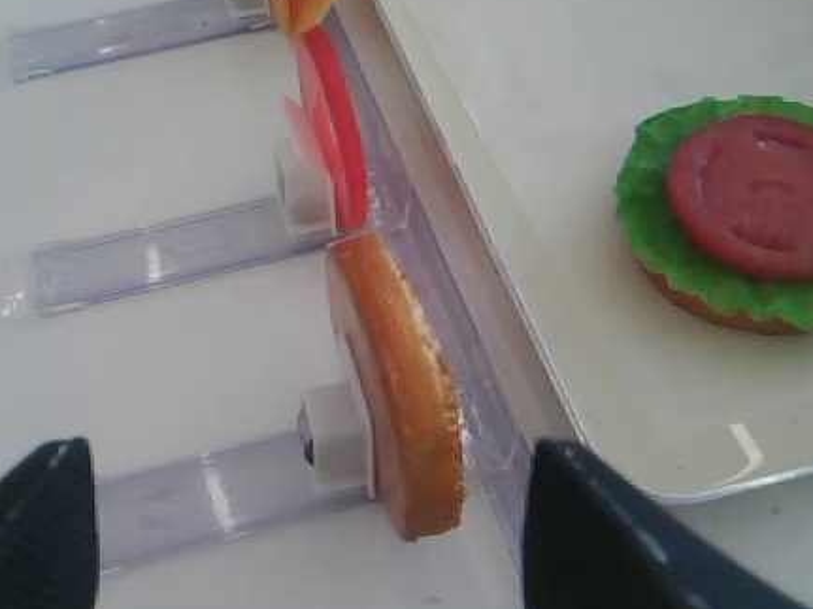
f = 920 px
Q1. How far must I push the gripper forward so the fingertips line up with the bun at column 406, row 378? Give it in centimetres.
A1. 11.8 centimetres along the approach axis.

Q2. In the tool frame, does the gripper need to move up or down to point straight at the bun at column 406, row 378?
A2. You'd move down.

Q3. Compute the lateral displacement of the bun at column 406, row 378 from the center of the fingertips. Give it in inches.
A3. About 1.1 inches to the right, I think.

